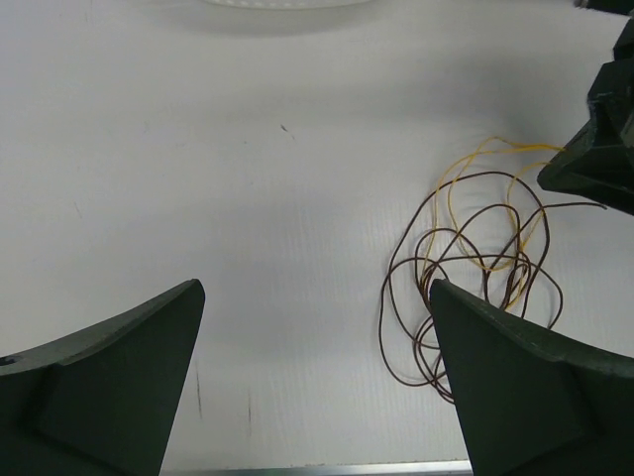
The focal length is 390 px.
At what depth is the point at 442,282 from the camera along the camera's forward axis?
0.14 m

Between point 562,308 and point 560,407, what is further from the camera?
point 562,308

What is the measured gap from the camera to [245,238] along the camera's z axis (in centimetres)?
30.9

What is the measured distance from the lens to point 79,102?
1.046 ft

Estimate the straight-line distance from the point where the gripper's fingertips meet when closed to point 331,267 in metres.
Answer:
0.16

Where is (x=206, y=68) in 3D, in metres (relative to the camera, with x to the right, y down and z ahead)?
(-0.091, -0.141, 0.312)

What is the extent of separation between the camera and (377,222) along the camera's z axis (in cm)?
30.3

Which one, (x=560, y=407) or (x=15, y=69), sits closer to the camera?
(x=560, y=407)

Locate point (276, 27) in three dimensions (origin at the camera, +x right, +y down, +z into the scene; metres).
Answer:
(-0.034, -0.173, 0.308)

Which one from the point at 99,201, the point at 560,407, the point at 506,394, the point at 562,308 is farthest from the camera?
the point at 99,201

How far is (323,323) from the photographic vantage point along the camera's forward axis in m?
0.31

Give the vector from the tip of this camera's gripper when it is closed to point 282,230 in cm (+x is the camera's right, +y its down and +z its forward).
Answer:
(-2.7, -2.8, 15.8)

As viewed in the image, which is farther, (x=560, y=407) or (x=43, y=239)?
(x=43, y=239)

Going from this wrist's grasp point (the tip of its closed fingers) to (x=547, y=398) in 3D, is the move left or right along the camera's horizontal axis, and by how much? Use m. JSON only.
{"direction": "right", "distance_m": 0.045}

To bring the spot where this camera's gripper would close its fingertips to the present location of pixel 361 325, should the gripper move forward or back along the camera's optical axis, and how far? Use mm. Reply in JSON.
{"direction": "forward", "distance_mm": 154}

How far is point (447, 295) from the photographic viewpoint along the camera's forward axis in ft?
0.43

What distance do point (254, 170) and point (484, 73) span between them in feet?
0.64

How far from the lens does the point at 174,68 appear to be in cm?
31.3

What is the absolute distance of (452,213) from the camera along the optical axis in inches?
11.80

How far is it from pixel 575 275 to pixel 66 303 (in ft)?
1.33

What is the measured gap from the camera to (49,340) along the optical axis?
1.050ft

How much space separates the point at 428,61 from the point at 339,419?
0.947 feet

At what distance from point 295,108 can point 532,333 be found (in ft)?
0.86

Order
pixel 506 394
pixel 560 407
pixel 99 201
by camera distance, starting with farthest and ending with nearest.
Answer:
pixel 99 201
pixel 506 394
pixel 560 407

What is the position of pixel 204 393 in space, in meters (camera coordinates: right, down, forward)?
(-0.093, 0.120, 0.312)

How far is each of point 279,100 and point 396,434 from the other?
279 mm

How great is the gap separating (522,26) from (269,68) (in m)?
0.20
